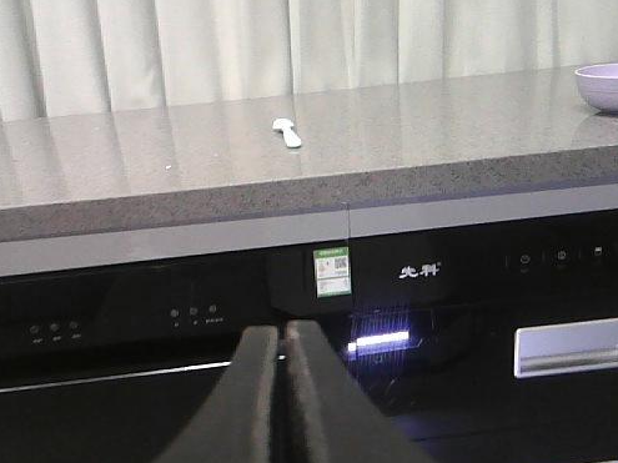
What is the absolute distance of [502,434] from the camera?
2.945 feet

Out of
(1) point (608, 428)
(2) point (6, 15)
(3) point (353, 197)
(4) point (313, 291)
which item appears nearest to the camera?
(3) point (353, 197)

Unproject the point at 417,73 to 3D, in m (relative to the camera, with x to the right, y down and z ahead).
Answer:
(0.231, -0.339, 1.323)

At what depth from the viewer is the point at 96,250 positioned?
0.736 metres

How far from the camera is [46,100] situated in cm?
127.9

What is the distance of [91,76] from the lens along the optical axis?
1.265 m

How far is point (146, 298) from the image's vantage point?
2.518 ft

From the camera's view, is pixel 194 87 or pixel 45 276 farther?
pixel 194 87

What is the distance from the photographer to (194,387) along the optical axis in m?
0.807

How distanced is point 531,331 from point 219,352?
1.350 feet

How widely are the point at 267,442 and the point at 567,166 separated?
74.5 cm

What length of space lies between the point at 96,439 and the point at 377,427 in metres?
0.834

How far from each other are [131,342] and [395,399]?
1.185 feet

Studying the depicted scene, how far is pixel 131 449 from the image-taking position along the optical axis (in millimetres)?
835

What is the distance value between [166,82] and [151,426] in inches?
29.18

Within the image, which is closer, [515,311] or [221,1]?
[515,311]

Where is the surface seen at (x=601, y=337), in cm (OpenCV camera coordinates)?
(38.7, 14.0, 85.5)

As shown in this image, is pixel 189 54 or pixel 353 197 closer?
pixel 353 197

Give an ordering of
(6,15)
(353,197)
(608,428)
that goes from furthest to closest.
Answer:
(6,15), (608,428), (353,197)

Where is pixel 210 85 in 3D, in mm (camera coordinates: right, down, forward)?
(-212, -314, 1307)

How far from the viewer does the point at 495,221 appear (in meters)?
0.778

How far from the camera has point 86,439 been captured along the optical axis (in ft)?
2.695

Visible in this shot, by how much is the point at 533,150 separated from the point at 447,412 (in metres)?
0.376
